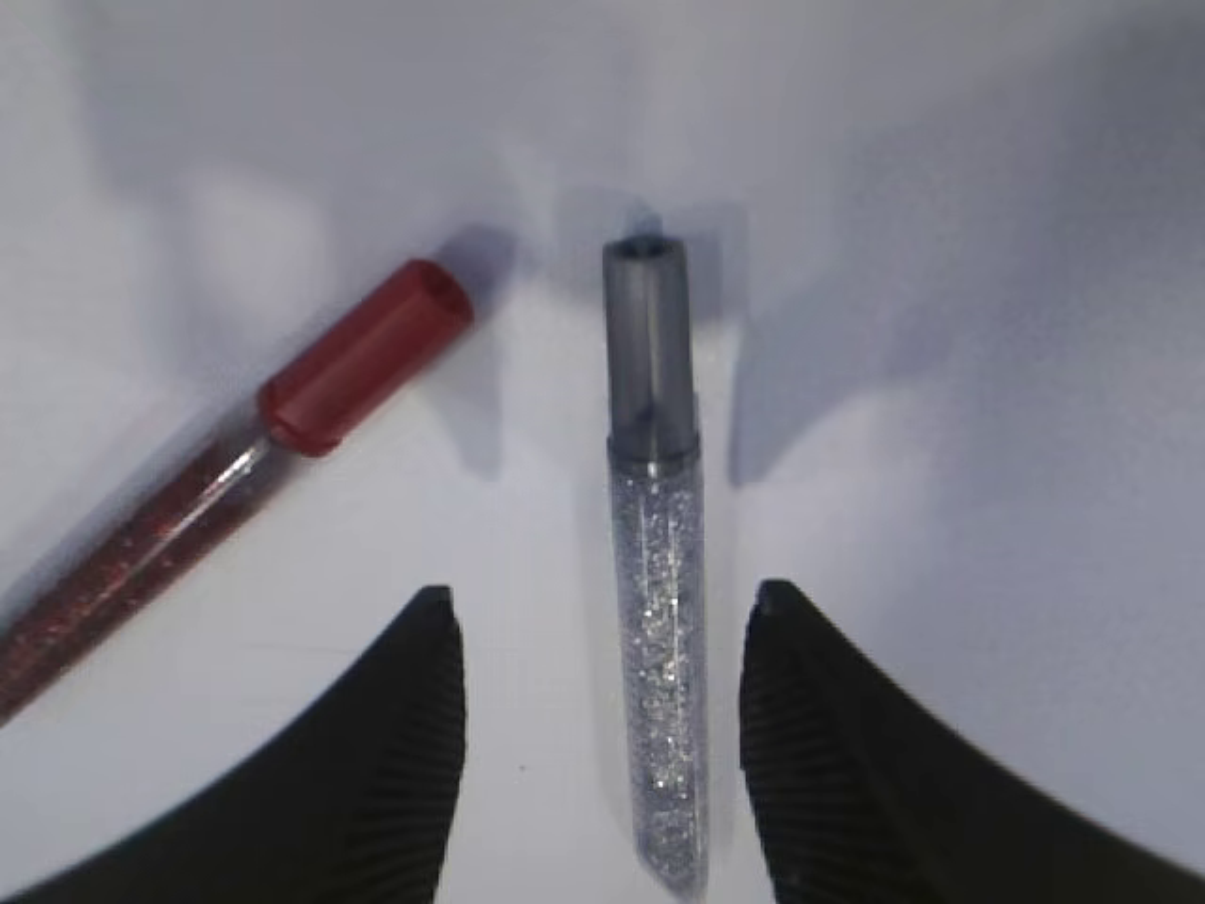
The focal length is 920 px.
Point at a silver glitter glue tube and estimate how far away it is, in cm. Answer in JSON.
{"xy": [654, 624], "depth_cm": 14.7}
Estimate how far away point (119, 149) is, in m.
0.128
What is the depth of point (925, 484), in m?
0.144
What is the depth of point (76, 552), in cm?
15.9
